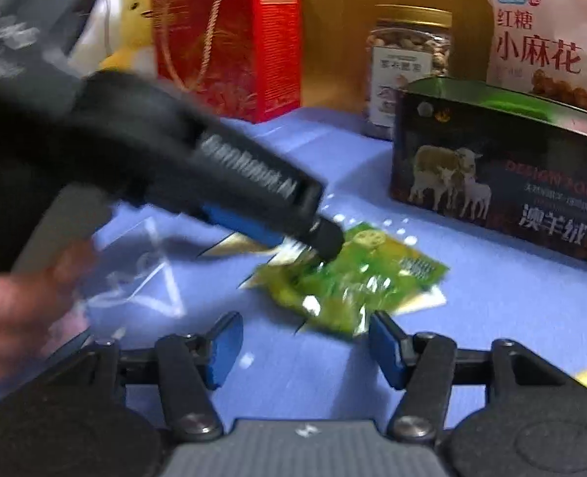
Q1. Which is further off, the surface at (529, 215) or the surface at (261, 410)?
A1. The surface at (529, 215)

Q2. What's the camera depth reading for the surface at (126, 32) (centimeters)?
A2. 47.5 cm

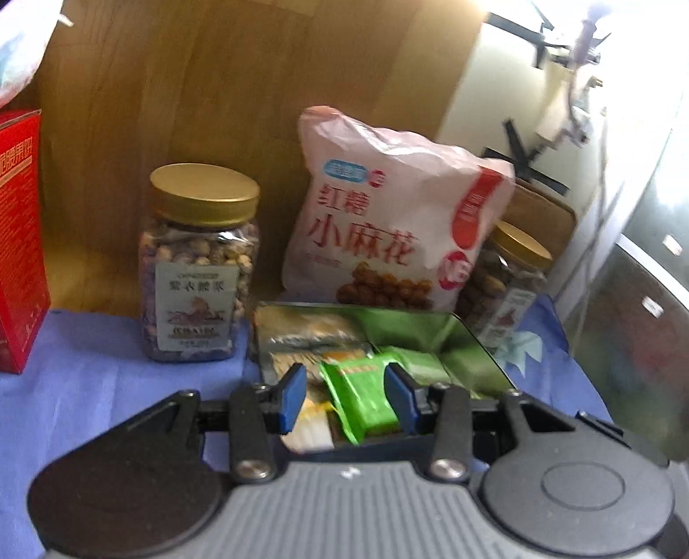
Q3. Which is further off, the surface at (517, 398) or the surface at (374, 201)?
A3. The surface at (374, 201)

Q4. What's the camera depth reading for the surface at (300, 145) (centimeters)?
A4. 28.5 cm

